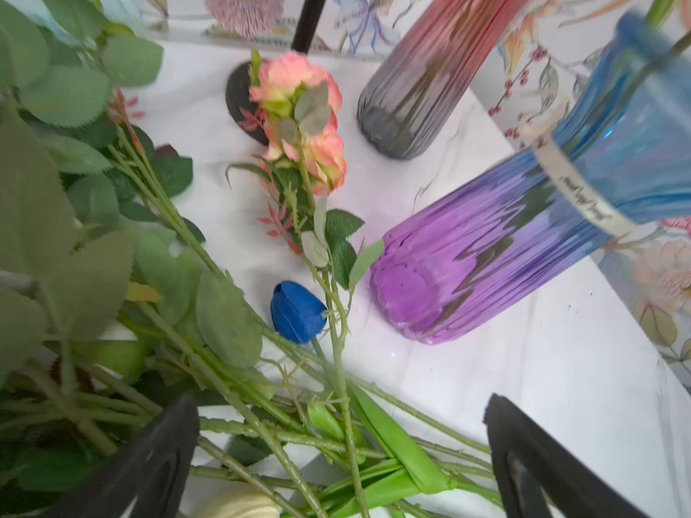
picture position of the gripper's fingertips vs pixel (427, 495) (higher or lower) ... higher
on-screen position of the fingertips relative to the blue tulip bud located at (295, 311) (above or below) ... below
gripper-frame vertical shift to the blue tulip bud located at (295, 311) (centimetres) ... down by 4.0
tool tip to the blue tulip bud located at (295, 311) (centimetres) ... 11.2
